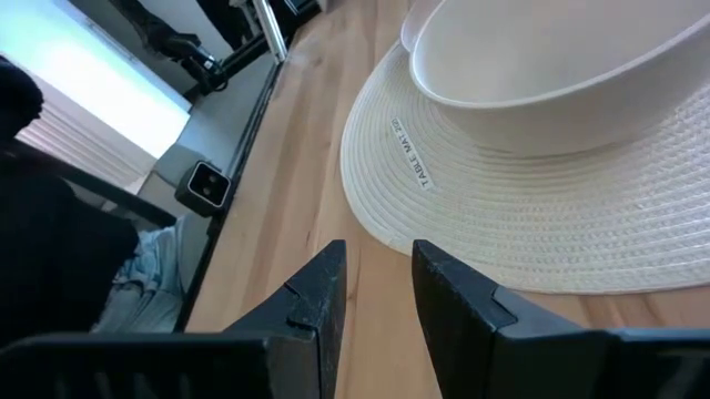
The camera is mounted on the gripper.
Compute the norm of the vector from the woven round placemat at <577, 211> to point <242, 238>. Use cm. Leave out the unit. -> 28.5
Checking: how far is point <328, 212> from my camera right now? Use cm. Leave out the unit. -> 29.6
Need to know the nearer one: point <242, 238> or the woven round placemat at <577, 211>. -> woven round placemat at <577, 211>
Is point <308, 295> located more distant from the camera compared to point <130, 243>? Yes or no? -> No
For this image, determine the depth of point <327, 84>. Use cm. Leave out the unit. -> 44.9
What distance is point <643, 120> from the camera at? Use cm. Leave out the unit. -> 13.4
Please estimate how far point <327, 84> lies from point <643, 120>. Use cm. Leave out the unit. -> 36.4
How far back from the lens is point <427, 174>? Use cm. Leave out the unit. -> 25.3
